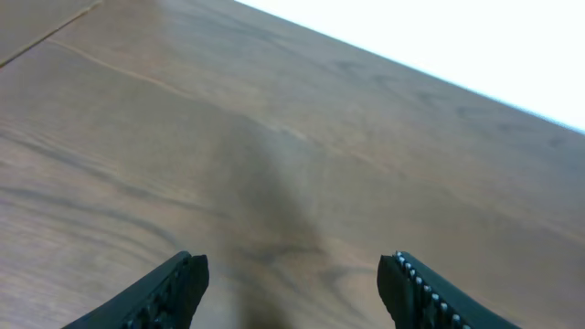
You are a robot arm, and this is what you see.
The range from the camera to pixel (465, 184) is 55.4 cm.
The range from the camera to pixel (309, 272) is 39.9 cm.
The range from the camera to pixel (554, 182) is 61.3 cm.
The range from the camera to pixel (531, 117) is 73.0 cm.
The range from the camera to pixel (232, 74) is 58.1 cm.
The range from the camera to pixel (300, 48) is 67.5 cm.
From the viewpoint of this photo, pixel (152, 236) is 38.2 cm away.
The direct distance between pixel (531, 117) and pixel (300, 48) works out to 59.7 cm.
